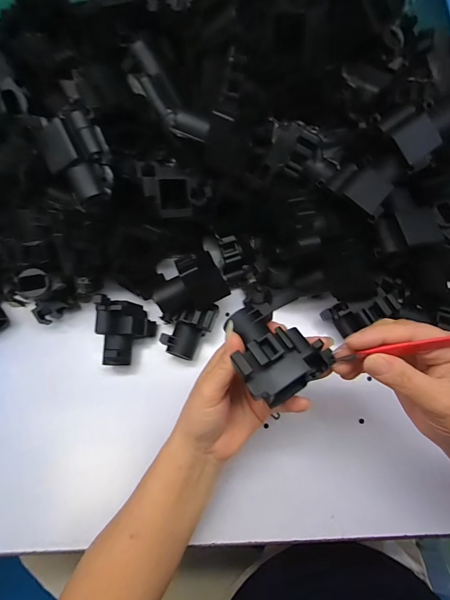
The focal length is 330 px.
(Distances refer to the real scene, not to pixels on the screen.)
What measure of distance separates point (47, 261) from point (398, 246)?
343 millimetres

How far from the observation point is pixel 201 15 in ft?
0.903

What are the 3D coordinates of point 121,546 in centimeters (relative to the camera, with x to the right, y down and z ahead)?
(-8.2, 19.6, 26.4)

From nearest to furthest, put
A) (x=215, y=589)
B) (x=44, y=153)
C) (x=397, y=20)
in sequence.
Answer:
(x=44, y=153) → (x=397, y=20) → (x=215, y=589)

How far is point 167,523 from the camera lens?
26.9cm

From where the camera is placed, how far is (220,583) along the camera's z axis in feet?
1.466

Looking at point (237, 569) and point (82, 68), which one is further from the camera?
point (237, 569)

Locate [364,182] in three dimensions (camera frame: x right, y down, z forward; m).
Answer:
(0.127, -0.107, 0.302)

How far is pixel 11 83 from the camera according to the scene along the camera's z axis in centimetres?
34.1

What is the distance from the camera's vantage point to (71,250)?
31.7 centimetres

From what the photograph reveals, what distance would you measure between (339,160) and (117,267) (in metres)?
0.249

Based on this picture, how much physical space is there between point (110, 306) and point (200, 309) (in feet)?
0.289

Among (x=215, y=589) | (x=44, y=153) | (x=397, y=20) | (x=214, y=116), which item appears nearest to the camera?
(x=214, y=116)

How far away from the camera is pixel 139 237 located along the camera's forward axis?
0.308m

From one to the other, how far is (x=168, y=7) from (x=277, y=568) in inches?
24.95

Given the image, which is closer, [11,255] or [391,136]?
[391,136]

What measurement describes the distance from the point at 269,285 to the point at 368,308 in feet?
0.338

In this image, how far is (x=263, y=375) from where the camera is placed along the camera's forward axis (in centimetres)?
23.0

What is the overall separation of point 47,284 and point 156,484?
0.213m

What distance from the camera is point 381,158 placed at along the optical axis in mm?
321

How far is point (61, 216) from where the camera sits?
34.5cm

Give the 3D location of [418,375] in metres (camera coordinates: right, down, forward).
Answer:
(0.123, 0.048, 0.211)

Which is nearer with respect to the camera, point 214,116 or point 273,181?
point 214,116
